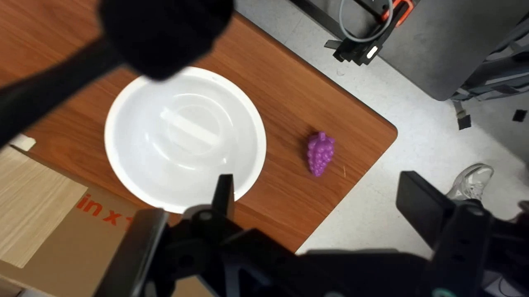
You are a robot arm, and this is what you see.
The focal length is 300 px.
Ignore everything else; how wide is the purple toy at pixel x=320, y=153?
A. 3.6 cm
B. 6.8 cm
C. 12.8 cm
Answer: A.
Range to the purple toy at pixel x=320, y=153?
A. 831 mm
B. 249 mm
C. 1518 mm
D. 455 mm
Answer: D.
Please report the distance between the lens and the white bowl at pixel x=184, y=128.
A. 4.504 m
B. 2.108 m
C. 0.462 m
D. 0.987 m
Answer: C.
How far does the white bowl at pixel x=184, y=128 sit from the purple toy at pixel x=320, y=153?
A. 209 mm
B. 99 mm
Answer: A.
